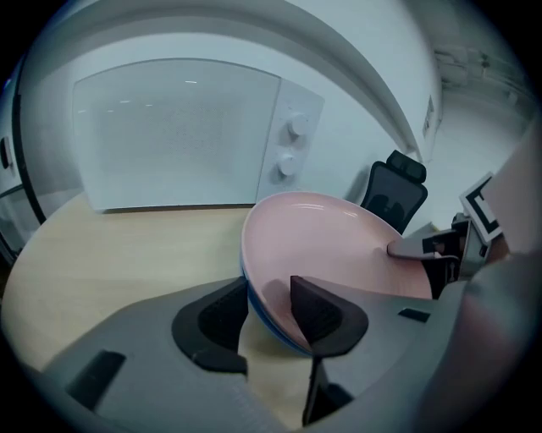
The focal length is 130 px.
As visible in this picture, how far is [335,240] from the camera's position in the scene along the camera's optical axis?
0.592 feet

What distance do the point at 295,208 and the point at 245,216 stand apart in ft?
0.363

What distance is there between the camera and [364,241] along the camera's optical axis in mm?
181

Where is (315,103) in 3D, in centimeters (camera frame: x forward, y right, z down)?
(18.2, 8.2, -20.3)

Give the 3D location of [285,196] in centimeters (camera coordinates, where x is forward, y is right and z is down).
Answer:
(17.9, 2.2, -2.5)

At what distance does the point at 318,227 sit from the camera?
7.32 inches

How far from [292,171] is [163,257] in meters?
0.260

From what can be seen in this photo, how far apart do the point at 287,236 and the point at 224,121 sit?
0.189 metres

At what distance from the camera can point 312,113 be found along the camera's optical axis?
193mm

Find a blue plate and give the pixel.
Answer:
(263, 313)

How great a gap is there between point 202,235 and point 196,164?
0.115 metres

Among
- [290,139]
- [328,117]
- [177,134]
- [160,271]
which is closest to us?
[160,271]

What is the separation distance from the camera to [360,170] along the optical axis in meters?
0.951

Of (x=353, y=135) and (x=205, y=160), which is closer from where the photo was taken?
(x=205, y=160)

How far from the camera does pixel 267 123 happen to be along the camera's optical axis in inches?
7.21

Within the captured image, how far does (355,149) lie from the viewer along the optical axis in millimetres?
795

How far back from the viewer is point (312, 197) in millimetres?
198

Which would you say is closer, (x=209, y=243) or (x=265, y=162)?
(x=209, y=243)
